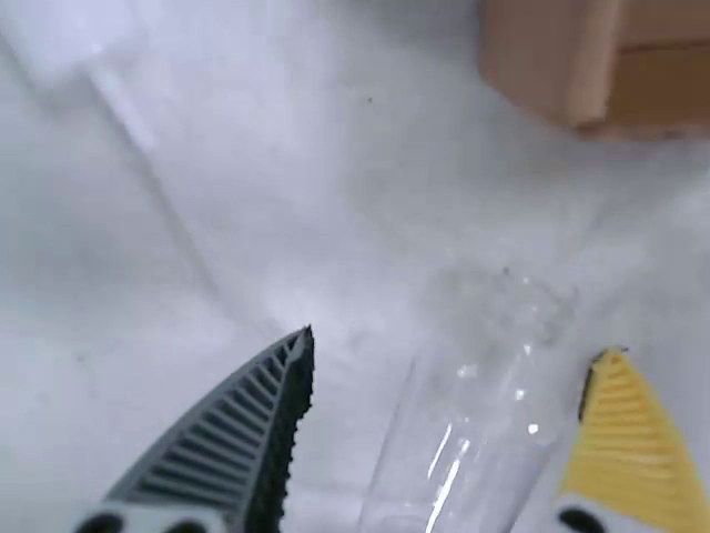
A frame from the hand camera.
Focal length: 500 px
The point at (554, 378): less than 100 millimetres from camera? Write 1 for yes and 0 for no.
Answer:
0
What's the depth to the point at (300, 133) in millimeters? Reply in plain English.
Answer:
Measured from the camera, the point at (300, 133) is 116 millimetres away.
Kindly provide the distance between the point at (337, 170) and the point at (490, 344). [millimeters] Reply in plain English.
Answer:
The distance of the point at (337, 170) from the point at (490, 344) is about 67 millimetres.
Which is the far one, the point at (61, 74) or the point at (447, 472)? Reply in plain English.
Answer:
Looking at the point at (61, 74) and the point at (447, 472), the one further back is the point at (447, 472).
